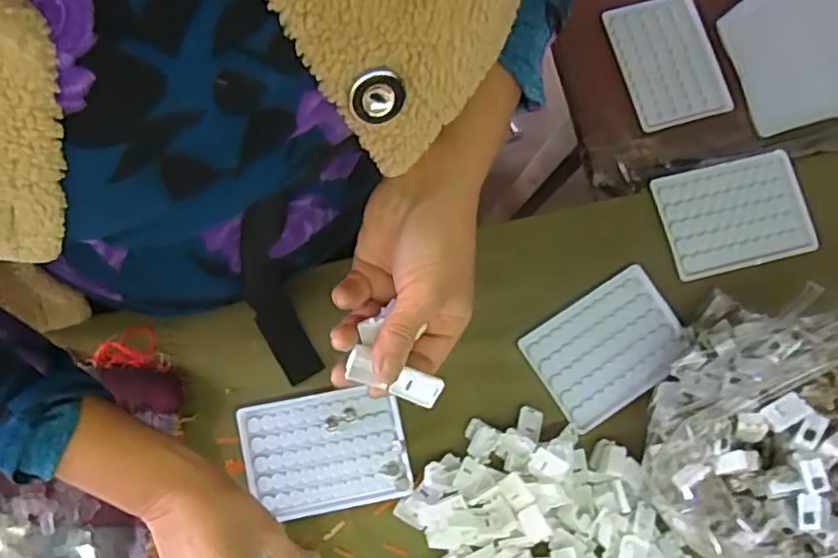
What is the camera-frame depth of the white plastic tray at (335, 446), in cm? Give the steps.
Edge pixels: (244, 468), (404, 436)
Actual span across the view ≈ 13.2 cm
Span in the image = sqrt((404 - 244)^2 + (468 - 436)^2) = 163 px
Focal length ≈ 660 px
Distance from the camera = focal length * actual span / span in the image = 660 * 13.2 / 163 = 53.4 cm
